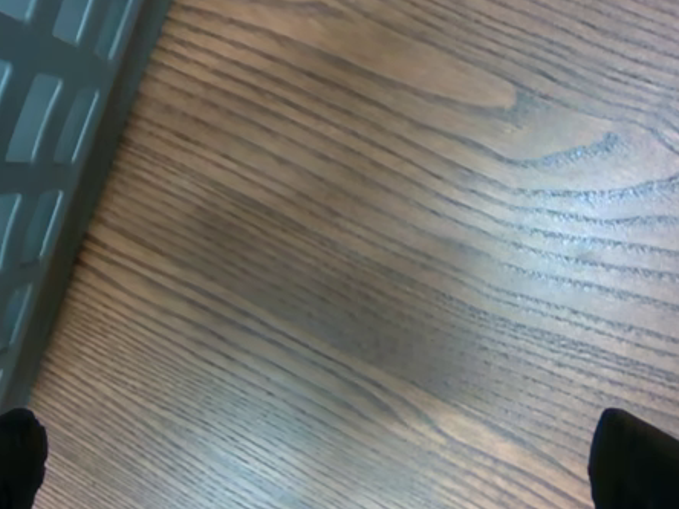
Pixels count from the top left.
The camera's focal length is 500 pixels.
- Find the real distance, not the image one, between pixel (539,42) and pixel (630,121). Answer in m. Digits only.
= 0.045
- What's the depth to pixel (416,340)? Answer in m. Digits only.
= 0.207
- How much distance separates the camera from pixel (630,121)? Answer in m. Digits only.
= 0.190
- Using depth, how far is pixel (565,285) from pixel (375,402)? Answer in m. Digits only.
= 0.090
- Could you estimate how far pixel (375,402) is from the camera? Answer in m. Digits only.
= 0.212
- Checking: how far is pixel (539,42) from my camera right now? Answer in m. Digits only.
= 0.190
- What is the distance between the camera and pixel (421,126)? Answer in m. Digits only.
= 0.198
